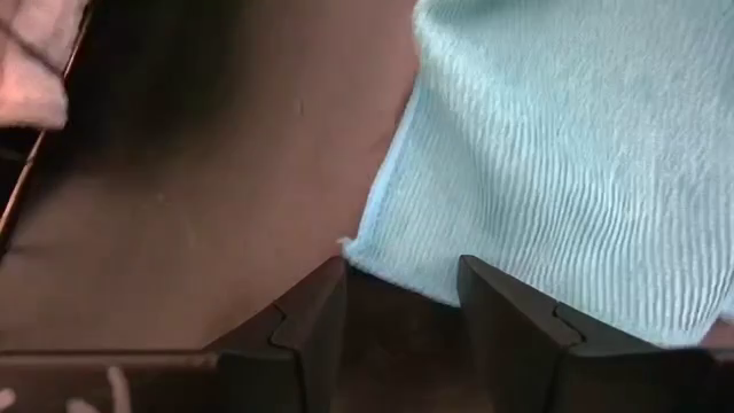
Camera-to-surface at [504, 389] range (m)? -> 0.077
Guess how far the surface at [574, 185] is from the lens. (in m) -> 0.110
Guess how far the surface at [95, 22] is from the lens. (in m) -> 0.130
The surface at [305, 80] is how far from the camera (m)? -> 0.126
